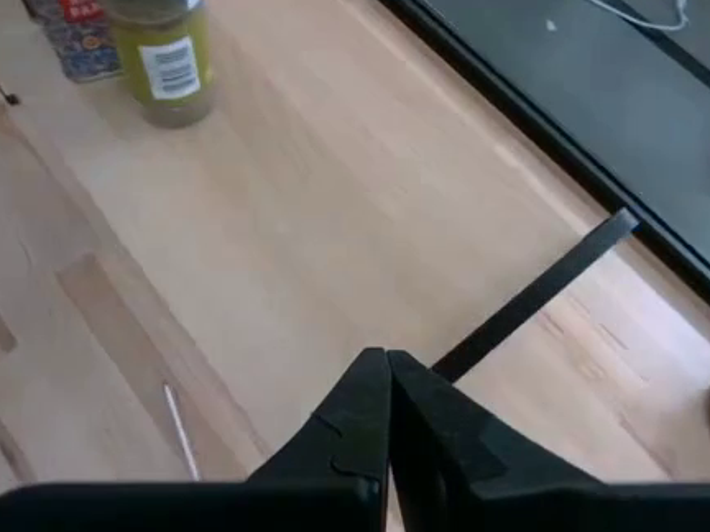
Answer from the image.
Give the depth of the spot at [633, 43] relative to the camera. Roughly 178.1 centimetres
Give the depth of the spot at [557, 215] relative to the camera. Roughly 29.7 centimetres
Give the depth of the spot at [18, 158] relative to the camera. Roughly 42.8 centimetres
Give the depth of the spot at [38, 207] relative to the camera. Roughly 41.2 centimetres
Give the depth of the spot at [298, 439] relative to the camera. Roughly 6.7 centimetres
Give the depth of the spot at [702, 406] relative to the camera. Roughly 41.9 centimetres
